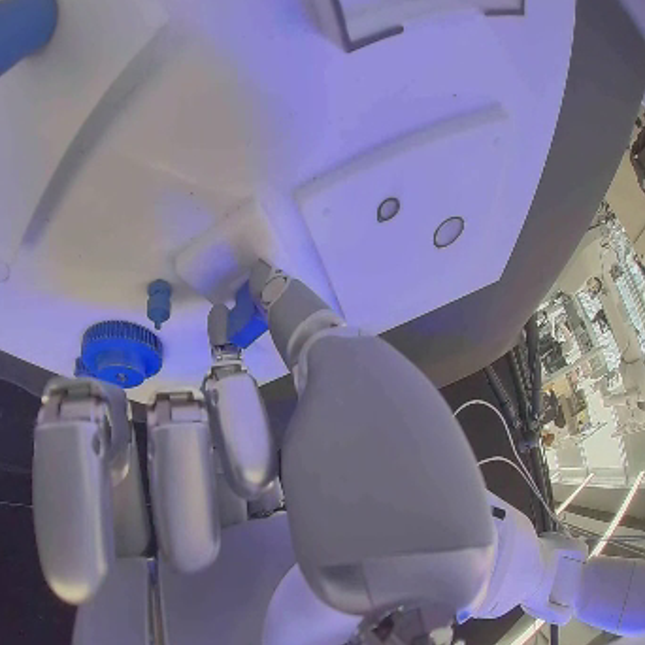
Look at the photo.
range to the small blue peg at pixel (161, 300)	12.3 centimeters
depth at the blue gear at pixel (117, 351)	13.4 centimeters
sensor-to-pixel (417, 219) distance	13.9 centimeters
camera-to-pixel (123, 114) distance	6.3 centimeters
measured depth of pixel (334, 138)	10.1 centimeters
excess range of pixel (393, 153) relative to pixel (342, 91)	2.1 centimeters
farther object (pixel (183, 217) | pixel (189, 338))	pixel (189, 338)
the blue gear at pixel (117, 351) to the small blue peg at pixel (161, 300) dist	5.4 centimeters
